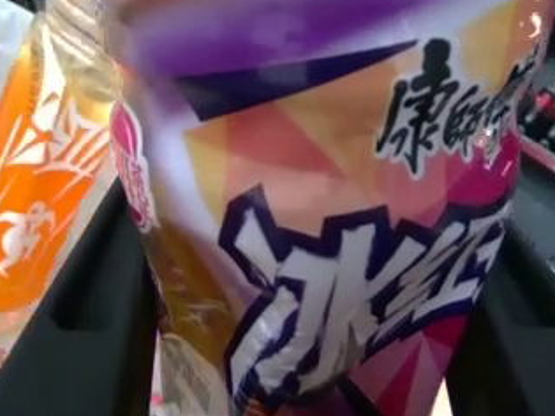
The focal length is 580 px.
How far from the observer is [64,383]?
0.07 meters

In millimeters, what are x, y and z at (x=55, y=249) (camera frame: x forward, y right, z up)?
(272, -107, -20)

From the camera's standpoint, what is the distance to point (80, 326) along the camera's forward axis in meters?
0.08

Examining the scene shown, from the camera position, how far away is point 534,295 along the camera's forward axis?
89 millimetres

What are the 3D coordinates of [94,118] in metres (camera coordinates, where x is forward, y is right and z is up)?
(0.246, -0.080, 0.039)

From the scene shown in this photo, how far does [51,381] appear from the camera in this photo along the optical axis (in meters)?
0.07

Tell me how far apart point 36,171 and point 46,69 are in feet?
0.15

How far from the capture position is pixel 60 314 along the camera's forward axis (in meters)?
0.08

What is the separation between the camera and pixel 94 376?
0.240 feet

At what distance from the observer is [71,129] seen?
0.24m

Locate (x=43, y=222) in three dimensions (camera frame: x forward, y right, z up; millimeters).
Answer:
(265, -110, -7)

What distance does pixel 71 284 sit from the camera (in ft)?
0.28

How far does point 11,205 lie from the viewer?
0.25 meters
